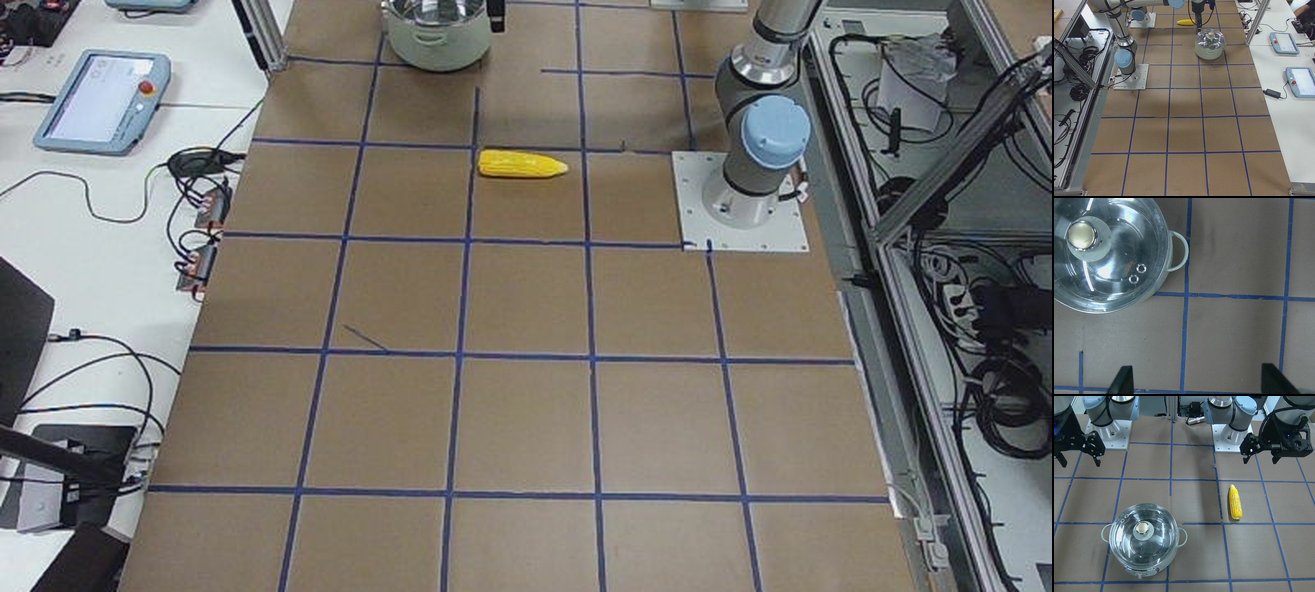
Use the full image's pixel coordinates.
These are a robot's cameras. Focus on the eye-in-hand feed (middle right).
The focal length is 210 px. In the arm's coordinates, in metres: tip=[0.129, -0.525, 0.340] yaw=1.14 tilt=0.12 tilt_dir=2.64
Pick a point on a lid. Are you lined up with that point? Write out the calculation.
Lid: at (1116, 274)
Spot straight below the gripper: (1184, 318)
Offset right in the picture ≈ -0.130 m
Offset up in the picture ≈ 0.096 m
Picture right, in the arm's axes = (cos(yaw), sin(yaw)) = (cos(1.14), sin(1.14)) = (0.418, 0.909)
Picture up, in the arm's axes = (-sin(yaw), cos(yaw)) = (-0.909, 0.418)
Move = offset right × picture right + offset up × picture up = -0.130 × (0.418, 0.909) + 0.096 × (-0.909, 0.418) = (-0.142, -0.078) m
Goal = tip + move = (0.129, -0.525) + (-0.142, -0.078) = (-0.013, -0.603) m
Distance to move = √((-0.142)² + (-0.078)²) = 0.162 m
Lined up (within 0.02 m)? 0.162 ≥ 0.02, so no
